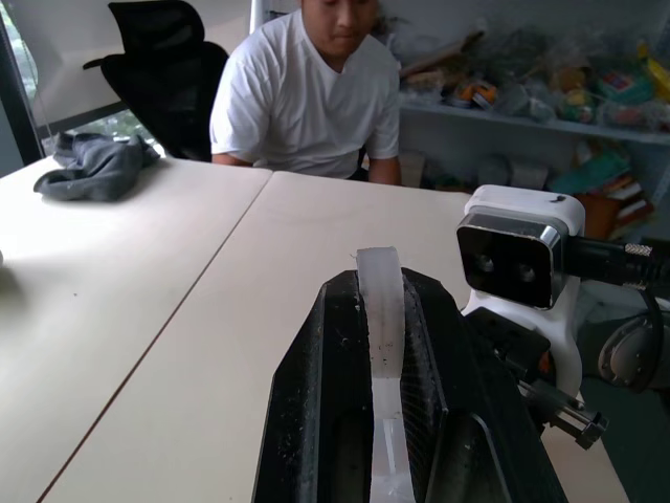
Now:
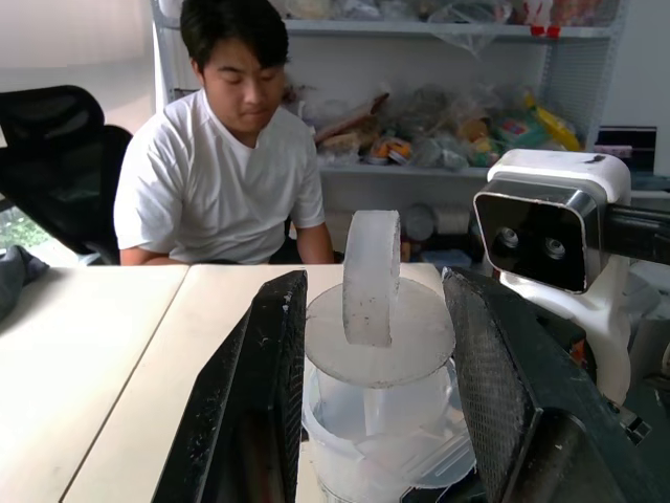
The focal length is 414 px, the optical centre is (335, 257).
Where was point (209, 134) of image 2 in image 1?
[301, 55]
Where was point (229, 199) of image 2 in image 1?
[312, 120]
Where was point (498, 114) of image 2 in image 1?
[602, 64]
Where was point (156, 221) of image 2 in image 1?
[245, 132]
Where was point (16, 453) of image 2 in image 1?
[144, 277]
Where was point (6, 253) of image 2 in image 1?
[130, 139]
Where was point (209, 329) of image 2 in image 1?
[287, 221]
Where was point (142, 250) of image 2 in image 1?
[231, 157]
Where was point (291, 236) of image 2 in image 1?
[364, 167]
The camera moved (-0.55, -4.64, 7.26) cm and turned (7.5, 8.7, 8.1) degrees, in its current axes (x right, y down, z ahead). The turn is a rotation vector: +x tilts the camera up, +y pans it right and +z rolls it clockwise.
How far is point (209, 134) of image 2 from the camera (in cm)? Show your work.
Same point in image 1: (301, 55)
Lens distortion: small
With the camera's turn undone = (301, 55) rotated by (-7.5, -8.7, -8.1) degrees = (216, 125)
Parallax in y = 125 - 134 = -9 px, too small to triangulate
Estimated depth ≈ 85.0 cm
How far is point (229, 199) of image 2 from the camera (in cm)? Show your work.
Same point in image 1: (312, 120)
Lens distortion: small
With the camera's turn undone = (312, 120) rotated by (-7.5, -8.7, -8.1) degrees = (235, 184)
Parallax in y = 184 - 199 = -15 px
Pixels from centre = 184 - 257 = -73 px
Depth = (focal length · move down - pixels from centre · move ahead) / parallax = (414 · (-4.64) - (-73) · 7.26) / (-15) = (-1920.96 - (-529.98)) / (-15) = -1390.98 / (-15) = 92.7 cm
